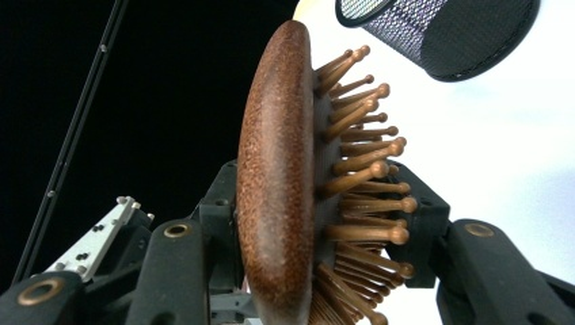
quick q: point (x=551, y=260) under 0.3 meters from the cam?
Yes
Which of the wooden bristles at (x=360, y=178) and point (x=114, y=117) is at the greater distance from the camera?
point (x=114, y=117)
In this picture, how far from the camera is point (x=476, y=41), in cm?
18.7
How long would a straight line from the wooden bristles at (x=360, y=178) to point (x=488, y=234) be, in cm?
3.2
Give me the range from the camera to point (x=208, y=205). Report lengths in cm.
7.4
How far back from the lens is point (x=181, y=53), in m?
1.221
